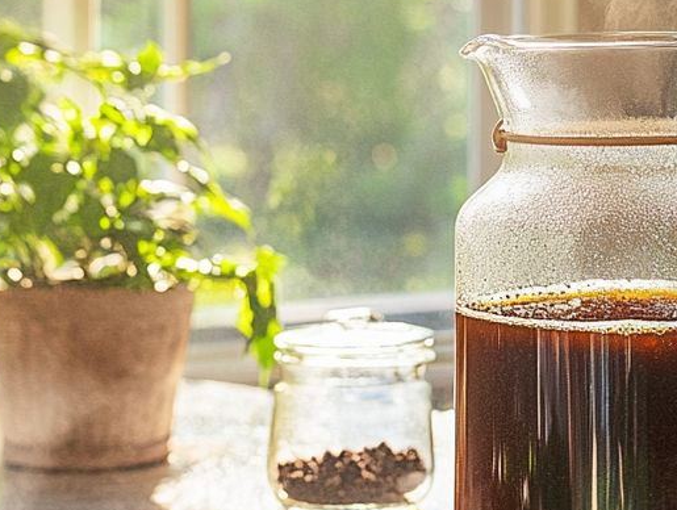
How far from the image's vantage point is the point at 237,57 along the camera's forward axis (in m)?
1.88

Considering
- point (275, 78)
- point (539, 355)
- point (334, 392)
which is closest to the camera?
point (539, 355)

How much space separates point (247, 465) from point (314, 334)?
7.8 inches

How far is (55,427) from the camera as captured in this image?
1.26 meters

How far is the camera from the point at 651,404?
82 centimetres

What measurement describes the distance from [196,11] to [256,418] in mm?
546

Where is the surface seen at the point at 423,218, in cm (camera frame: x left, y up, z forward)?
(-10, 4, 199)

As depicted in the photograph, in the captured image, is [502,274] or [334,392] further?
[334,392]

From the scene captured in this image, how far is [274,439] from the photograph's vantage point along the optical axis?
3.79 feet

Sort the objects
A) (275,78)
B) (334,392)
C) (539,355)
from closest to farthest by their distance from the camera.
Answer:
(539,355) → (334,392) → (275,78)

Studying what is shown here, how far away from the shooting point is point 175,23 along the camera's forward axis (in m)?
1.81

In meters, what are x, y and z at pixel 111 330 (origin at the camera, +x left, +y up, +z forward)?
(0.16, -0.05, 1.26)

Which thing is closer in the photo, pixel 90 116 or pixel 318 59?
pixel 90 116

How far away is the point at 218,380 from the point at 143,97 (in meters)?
0.51

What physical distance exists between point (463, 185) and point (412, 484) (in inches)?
35.6

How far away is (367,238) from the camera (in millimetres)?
1968

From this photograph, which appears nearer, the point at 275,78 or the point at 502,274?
the point at 502,274

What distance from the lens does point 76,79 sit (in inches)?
66.8

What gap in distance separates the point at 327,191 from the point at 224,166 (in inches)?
5.0

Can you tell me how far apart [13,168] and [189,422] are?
12.3 inches

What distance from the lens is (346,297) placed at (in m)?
1.95

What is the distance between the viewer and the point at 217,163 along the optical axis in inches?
73.9

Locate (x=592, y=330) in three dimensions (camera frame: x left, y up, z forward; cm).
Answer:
(-12, -3, 82)
